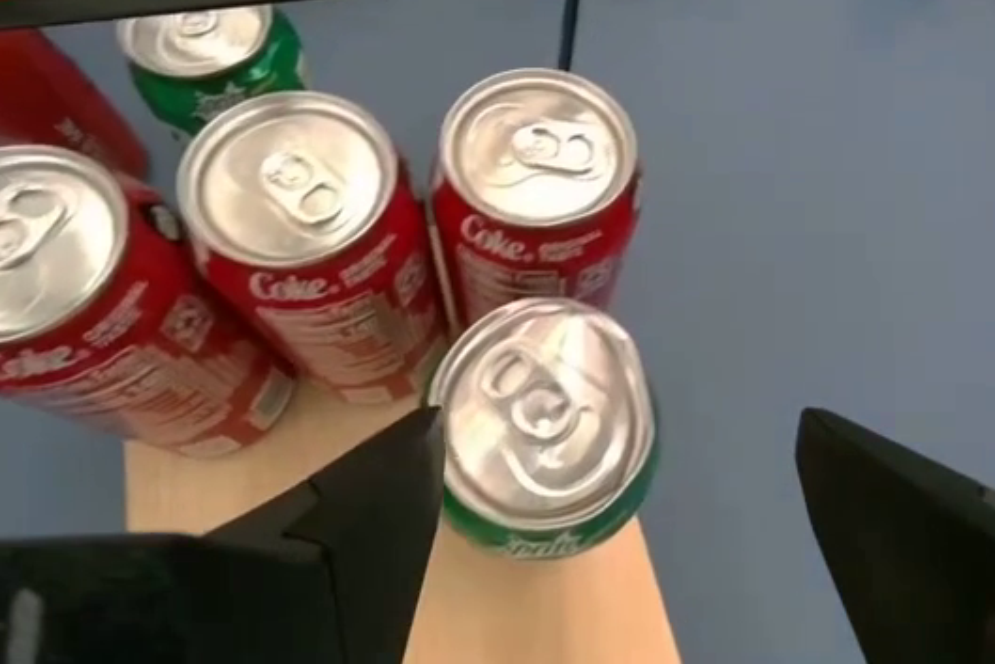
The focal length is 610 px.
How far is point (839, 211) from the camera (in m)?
0.38
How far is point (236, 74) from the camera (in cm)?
22.7
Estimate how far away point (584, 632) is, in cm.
23.9
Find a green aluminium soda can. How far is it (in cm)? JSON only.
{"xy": [536, 388], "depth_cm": 14.2}
